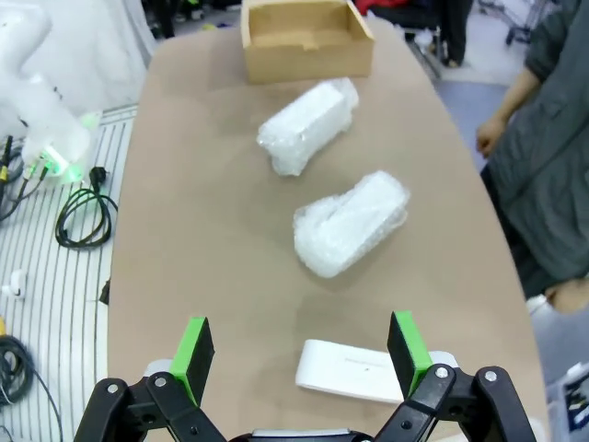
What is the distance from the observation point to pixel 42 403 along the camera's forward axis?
45.2cm

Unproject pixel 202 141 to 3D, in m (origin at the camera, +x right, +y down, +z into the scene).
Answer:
(-0.158, -0.149, 0.546)

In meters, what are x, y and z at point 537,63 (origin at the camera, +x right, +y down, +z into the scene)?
(0.505, -0.345, 0.505)

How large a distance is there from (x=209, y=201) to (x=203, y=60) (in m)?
0.378

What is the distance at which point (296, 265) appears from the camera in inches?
17.43

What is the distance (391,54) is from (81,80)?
1626 mm

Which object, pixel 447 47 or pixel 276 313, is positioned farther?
pixel 447 47

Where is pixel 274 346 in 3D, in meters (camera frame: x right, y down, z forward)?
(-0.025, 0.144, 0.393)

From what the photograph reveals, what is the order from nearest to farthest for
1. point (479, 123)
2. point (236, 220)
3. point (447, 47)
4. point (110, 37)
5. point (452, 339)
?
point (452, 339), point (236, 220), point (110, 37), point (479, 123), point (447, 47)

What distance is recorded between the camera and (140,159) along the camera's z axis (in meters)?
0.532

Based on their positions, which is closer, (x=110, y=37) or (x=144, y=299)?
(x=144, y=299)

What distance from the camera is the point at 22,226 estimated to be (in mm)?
633

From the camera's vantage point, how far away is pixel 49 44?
1152 mm

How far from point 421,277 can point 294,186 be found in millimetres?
226

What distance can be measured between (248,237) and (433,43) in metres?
2.440

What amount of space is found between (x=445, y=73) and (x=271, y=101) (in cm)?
201.4

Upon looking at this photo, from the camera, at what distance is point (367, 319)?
40.8cm

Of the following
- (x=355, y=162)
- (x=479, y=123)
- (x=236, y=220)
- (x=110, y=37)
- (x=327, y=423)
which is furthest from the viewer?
(x=479, y=123)

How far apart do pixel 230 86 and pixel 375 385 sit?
1.875 feet

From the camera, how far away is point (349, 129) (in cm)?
54.9

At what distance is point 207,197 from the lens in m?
0.493

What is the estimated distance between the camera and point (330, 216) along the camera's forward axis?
1.250ft

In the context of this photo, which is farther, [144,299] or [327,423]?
[144,299]
